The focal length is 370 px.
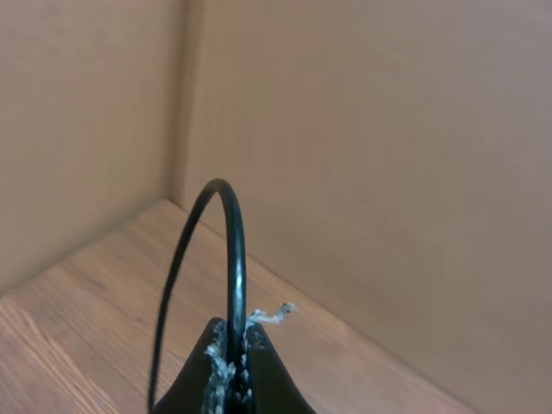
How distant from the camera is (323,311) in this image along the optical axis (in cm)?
73.6

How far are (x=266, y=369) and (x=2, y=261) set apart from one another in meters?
0.683

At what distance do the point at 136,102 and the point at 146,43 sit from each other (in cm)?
10.5

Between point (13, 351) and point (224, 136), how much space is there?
19.43 inches

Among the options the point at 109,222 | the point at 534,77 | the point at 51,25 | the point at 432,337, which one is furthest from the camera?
the point at 109,222

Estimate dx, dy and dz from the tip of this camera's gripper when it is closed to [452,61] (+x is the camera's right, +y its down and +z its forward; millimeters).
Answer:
(209, -199, 347)

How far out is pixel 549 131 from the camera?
0.425 m

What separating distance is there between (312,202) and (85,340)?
1.436ft

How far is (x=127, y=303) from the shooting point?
2.125 ft

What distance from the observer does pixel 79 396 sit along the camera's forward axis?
520 millimetres

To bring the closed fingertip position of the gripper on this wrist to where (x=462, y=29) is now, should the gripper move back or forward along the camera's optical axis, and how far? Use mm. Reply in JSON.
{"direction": "forward", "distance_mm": 327}

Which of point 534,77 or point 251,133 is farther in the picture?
point 251,133

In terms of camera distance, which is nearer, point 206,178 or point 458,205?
point 458,205

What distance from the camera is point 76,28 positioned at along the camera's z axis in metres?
0.494

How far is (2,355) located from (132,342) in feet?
0.630

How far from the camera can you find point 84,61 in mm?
528

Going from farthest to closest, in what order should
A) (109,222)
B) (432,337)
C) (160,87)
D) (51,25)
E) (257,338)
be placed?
1. (109,222)
2. (160,87)
3. (432,337)
4. (51,25)
5. (257,338)

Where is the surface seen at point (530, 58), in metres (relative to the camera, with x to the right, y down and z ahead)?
(0.259, -0.153, 0.404)

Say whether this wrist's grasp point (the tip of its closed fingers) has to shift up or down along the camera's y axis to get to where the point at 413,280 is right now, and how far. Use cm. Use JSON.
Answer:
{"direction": "down", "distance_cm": 8.1}

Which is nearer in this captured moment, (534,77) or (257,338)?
(257,338)

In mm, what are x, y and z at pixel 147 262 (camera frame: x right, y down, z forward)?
(-255, 111, 721)

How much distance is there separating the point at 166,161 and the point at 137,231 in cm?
16.7

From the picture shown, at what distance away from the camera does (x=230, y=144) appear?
0.686 metres

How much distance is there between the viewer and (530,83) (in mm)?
414

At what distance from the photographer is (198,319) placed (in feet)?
2.164

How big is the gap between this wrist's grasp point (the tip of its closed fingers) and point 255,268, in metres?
0.687

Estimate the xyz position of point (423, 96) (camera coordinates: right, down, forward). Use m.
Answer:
(0.179, -0.136, 0.473)
